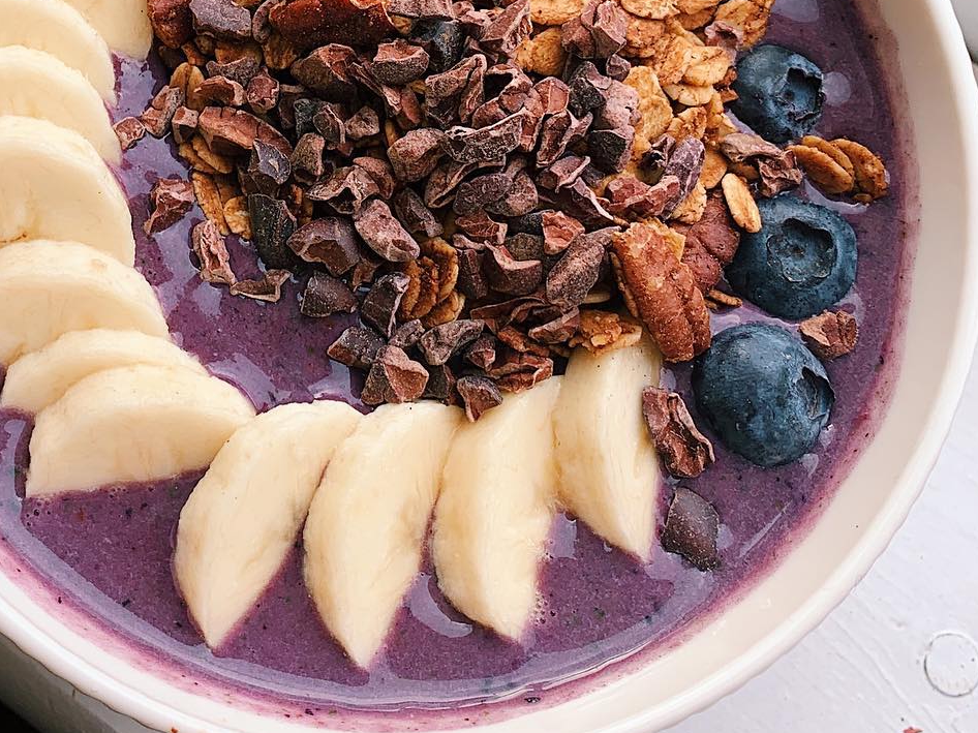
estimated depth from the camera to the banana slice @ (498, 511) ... 28.5 cm
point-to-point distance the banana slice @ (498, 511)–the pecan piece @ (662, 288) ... 3.3 cm
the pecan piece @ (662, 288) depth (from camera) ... 29.0 cm
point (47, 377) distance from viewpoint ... 29.2 cm
